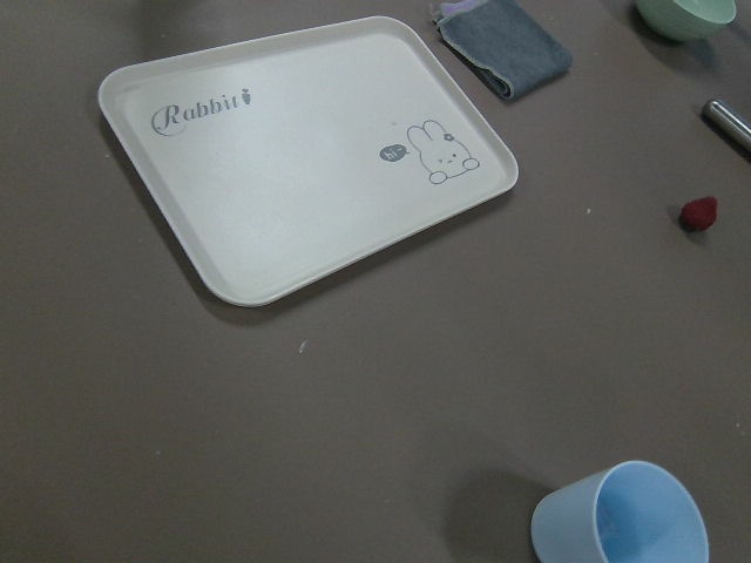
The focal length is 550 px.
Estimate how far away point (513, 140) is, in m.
0.534
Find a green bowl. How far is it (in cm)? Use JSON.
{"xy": [682, 20], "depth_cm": 65.9}
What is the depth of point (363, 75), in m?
0.508
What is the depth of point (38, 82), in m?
0.403
